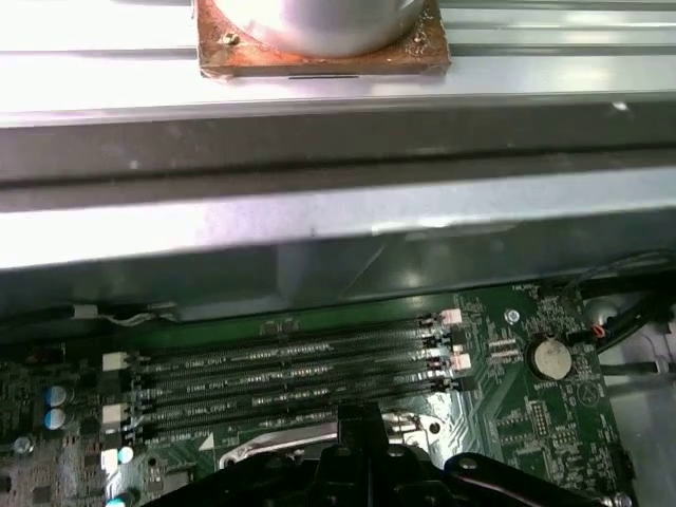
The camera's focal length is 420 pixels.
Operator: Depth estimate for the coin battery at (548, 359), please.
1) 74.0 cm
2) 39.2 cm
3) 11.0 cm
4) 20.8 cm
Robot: 4
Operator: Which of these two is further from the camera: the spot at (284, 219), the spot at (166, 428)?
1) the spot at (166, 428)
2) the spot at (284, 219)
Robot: 1
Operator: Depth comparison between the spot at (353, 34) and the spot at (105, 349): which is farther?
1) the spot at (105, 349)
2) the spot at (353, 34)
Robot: 2
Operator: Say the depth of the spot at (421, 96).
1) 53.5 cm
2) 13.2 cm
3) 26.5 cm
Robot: 3
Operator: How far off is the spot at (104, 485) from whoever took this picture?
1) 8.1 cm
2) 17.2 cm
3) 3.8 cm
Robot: 2
